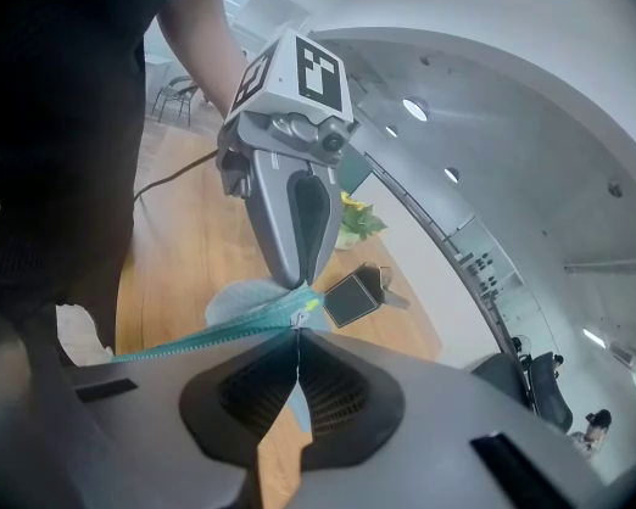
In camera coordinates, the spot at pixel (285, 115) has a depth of 113 millimetres.
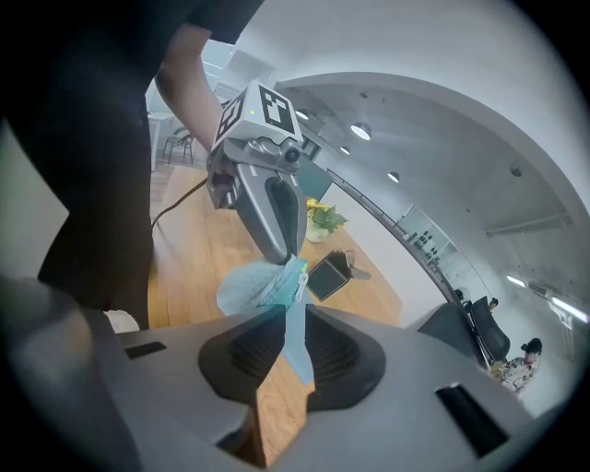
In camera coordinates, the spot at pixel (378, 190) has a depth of 4611 millimetres.
